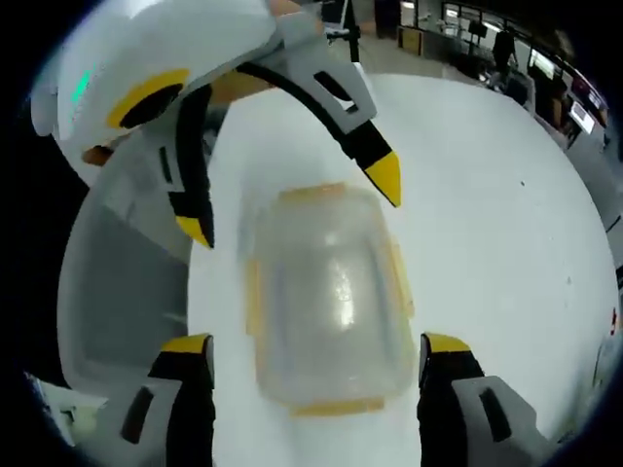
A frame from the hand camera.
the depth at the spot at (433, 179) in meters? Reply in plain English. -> 0.259 metres.
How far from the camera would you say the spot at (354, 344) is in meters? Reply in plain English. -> The spot at (354, 344) sits about 0.184 metres away.
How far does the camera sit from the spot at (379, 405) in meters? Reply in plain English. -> It's about 0.150 metres away.
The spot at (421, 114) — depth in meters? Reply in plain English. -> Around 0.341 metres.
